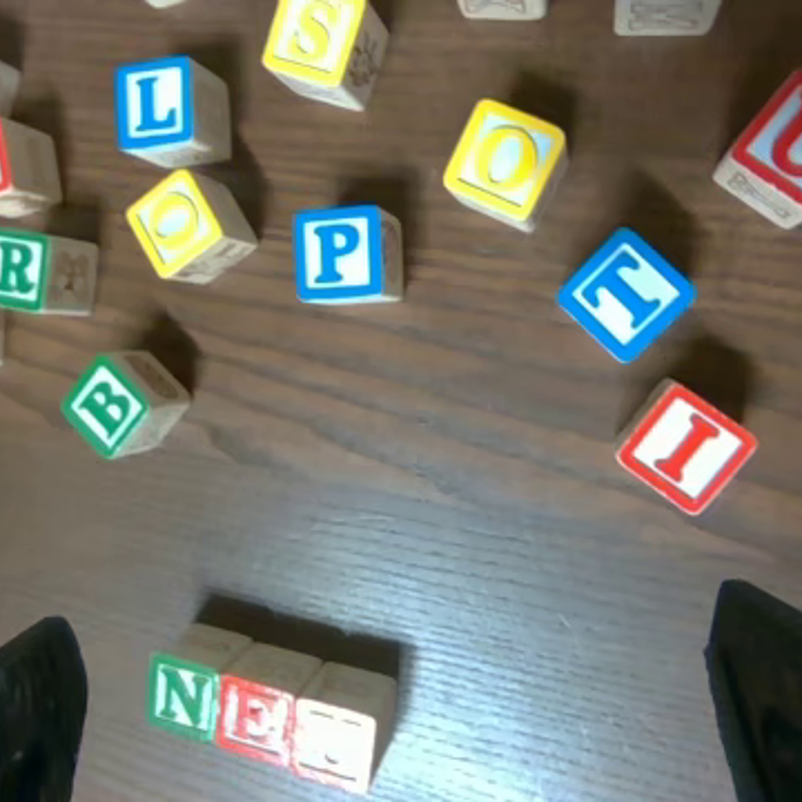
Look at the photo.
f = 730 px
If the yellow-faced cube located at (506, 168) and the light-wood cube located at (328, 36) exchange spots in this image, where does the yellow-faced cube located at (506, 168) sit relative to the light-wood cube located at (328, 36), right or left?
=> left
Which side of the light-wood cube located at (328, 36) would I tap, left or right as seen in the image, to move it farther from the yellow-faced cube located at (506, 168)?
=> right
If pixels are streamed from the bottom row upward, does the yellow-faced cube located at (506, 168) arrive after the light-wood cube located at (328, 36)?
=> no
